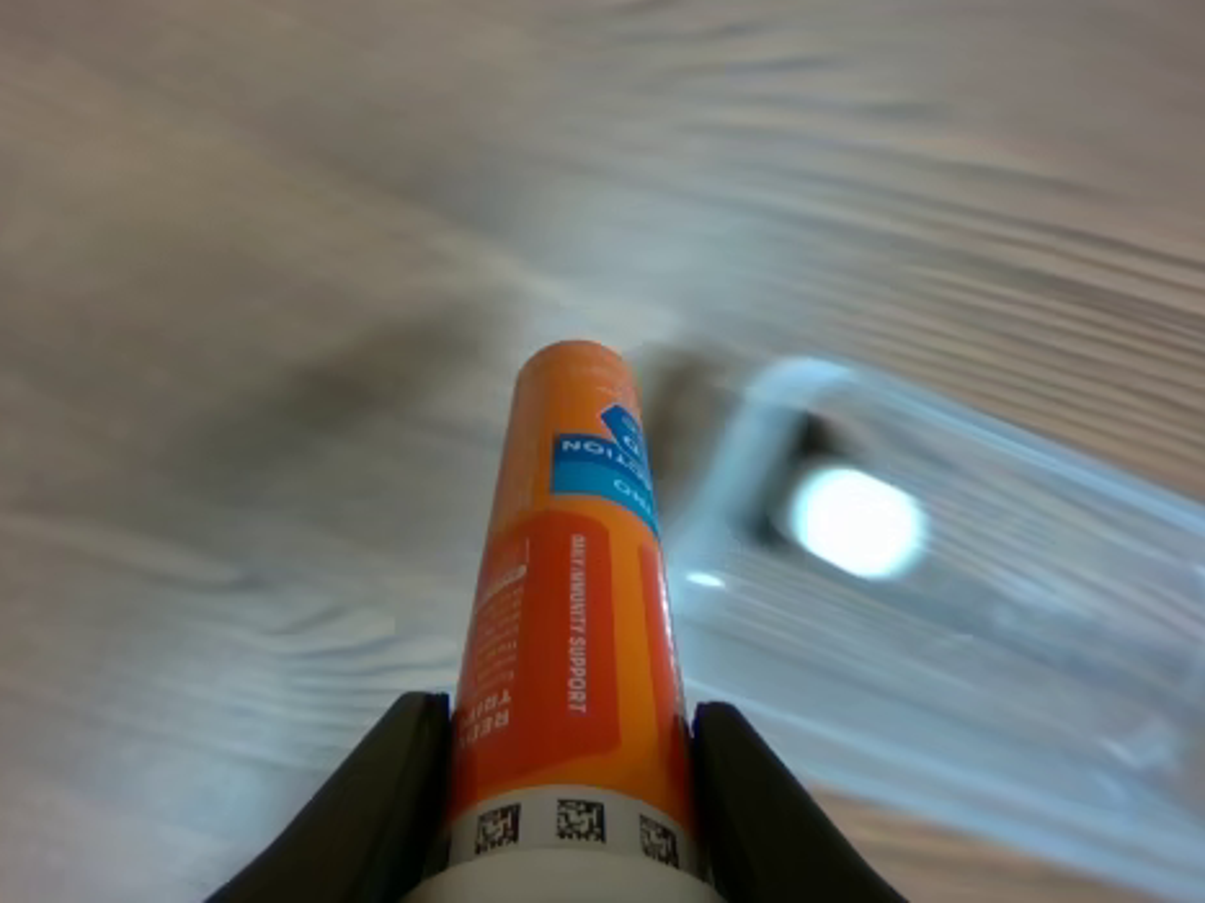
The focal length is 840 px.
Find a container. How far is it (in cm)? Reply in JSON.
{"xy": [1072, 672], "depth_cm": 40.1}
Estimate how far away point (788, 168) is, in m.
0.34
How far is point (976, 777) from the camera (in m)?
0.41
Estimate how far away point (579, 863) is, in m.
0.07
